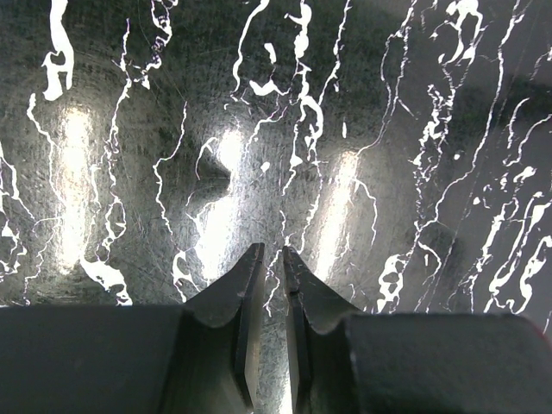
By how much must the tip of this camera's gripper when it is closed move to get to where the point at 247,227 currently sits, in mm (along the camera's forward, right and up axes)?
(79, -18, 8)

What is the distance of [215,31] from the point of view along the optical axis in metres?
0.185

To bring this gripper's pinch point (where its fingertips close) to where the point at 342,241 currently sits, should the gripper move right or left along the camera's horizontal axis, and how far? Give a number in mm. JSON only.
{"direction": "right", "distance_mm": 51}

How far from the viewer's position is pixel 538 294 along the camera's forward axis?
0.351 m

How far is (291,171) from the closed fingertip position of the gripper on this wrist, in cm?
8.8

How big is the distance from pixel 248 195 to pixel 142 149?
0.229ft

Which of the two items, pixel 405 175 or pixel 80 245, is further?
pixel 405 175

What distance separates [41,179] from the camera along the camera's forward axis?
182 mm

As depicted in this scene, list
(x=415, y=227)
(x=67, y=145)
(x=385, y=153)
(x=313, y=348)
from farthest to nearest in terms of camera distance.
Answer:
(x=415, y=227)
(x=385, y=153)
(x=67, y=145)
(x=313, y=348)

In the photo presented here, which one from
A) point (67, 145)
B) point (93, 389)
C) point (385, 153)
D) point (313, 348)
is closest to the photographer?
point (93, 389)

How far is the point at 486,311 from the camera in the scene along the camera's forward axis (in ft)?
1.091

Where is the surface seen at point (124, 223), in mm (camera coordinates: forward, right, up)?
(203, -92, -8)

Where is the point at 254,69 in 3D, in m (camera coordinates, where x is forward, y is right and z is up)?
(0.197, -0.013, 0.083)

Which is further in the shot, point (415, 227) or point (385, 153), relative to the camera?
point (415, 227)

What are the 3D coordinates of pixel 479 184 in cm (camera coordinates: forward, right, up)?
(27.7, 16.8, 2.2)

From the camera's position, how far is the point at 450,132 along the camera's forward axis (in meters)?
0.252

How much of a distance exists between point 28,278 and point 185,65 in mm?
154

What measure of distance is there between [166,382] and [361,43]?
22.3cm

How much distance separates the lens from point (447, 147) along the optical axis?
0.256 meters

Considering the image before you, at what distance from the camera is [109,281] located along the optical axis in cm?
21.1

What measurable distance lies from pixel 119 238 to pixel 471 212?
0.900 ft

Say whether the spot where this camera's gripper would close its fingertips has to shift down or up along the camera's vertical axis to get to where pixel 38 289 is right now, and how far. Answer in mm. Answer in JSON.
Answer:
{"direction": "down", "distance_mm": 28}

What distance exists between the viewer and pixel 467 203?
0.919 feet

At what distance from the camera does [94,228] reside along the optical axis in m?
0.198

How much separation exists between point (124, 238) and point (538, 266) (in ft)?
1.254

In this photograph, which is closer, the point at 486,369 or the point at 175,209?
the point at 486,369
